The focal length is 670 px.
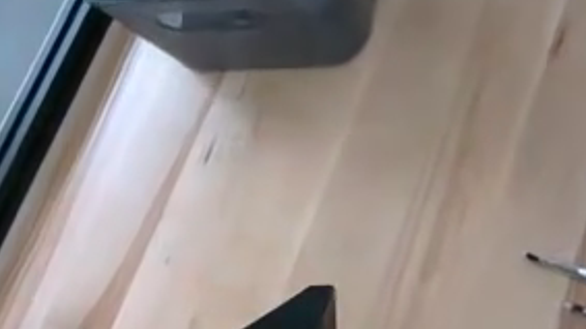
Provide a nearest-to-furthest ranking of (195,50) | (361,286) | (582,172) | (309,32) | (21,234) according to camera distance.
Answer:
1. (582,172)
2. (361,286)
3. (309,32)
4. (195,50)
5. (21,234)

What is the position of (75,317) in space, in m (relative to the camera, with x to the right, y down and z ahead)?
(-0.118, 0.086, 0.394)

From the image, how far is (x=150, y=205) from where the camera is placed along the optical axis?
1.317 ft

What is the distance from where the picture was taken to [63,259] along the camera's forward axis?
16.19 inches

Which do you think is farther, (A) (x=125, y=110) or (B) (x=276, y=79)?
(A) (x=125, y=110)

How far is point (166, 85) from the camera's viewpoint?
429 millimetres

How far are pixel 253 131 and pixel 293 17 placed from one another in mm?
76

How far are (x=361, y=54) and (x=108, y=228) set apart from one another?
17.5 cm

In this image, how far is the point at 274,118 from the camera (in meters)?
0.39

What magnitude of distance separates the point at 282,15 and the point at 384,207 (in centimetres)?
10.8

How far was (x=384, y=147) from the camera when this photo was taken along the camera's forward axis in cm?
35.7

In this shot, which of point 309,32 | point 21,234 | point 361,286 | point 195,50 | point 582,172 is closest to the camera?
point 582,172

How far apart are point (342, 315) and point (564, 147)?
0.455 feet

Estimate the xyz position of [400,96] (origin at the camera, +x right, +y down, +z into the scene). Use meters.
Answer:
(0.059, -0.037, 0.364)

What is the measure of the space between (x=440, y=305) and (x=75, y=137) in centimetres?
25.0

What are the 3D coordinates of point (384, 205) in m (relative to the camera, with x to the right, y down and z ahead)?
(0.048, 0.021, 0.345)

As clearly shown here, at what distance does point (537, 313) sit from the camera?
295mm

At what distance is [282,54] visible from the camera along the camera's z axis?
1.253ft

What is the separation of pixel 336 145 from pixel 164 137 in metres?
0.11

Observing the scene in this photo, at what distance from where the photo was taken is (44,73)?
0.45 meters

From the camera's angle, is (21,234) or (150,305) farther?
(21,234)

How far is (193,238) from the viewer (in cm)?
38.2

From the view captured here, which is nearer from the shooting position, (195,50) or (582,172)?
(582,172)
